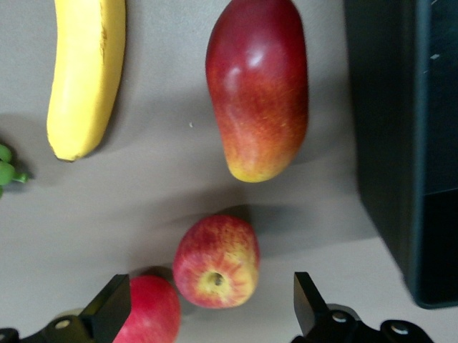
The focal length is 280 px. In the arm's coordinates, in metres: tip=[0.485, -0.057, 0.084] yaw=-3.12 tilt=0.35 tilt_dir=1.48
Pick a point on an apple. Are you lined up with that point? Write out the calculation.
Apple: at (216, 262)
Spot straight below the gripper: (221, 219)
Gap right in the picture ≈ -0.001 m
Gap up in the picture ≈ -0.016 m
Picture right, in the arm's axes = (cos(yaw), sin(yaw)) = (cos(-3.12), sin(-3.12)) = (-1.000, -0.022)
Picture up, in the arm's axes = (-sin(yaw), cos(yaw)) = (0.022, -1.000)
Move = gap right · picture right + gap up · picture up = -0.001 · (-1.000, -0.022) + (-0.016) · (0.022, -1.000) = (0.001, 0.016) m
Goal = tip + move = (0.485, -0.057) + (0.001, 0.016) = (0.486, -0.041) m
Distance to move = √(0.001² + 0.016²) = 0.016 m
Lined up (within 0.02 m)? 0.016 < 0.02, so yes
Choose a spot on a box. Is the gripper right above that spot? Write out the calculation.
Box: at (408, 143)
Spot straight below the gripper: (221, 219)
Gap right in the picture ≈ 0.096 m
Gap up in the picture ≈ 0.083 m
Picture right, in the arm's axes = (cos(yaw), sin(yaw)) = (cos(-3.12), sin(-3.12)) = (-1.000, -0.022)
Picture up, in the arm's axes = (-sin(yaw), cos(yaw)) = (0.022, -1.000)
Move = gap right · picture right + gap up · picture up = 0.096 · (-1.000, -0.022) + 0.083 · (0.022, -1.000) = (-0.094, -0.085) m
Goal = tip + move = (0.485, -0.057) + (-0.094, -0.085) = (0.391, -0.142) m
Distance to move = √((-0.094)² + (-0.085)²) = 0.127 m
Lined up (within 0.02 m)? 0.127 ≥ 0.02, so no
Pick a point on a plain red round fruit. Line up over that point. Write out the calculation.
Plain red round fruit: at (147, 314)
Spot straight below the gripper: (221, 219)
Gap right in the picture ≈ -0.066 m
Gap up in the picture ≈ -0.083 m
Picture right, in the arm's axes = (cos(yaw), sin(yaw)) = (cos(-3.12), sin(-3.12)) = (-1.000, -0.022)
Picture up, in the arm's axes = (-sin(yaw), cos(yaw)) = (0.022, -1.000)
Move = gap right · picture right + gap up · picture up = -0.066 · (-1.000, -0.022) + (-0.083) · (0.022, -1.000) = (0.064, 0.084) m
Goal = tip + move = (0.485, -0.057) + (0.064, 0.084) = (0.549, 0.027) m
Distance to move = √(0.064² + 0.084²) = 0.106 m
Lined up to begin with (within 0.02 m)? 0.106 ≥ 0.02, so no
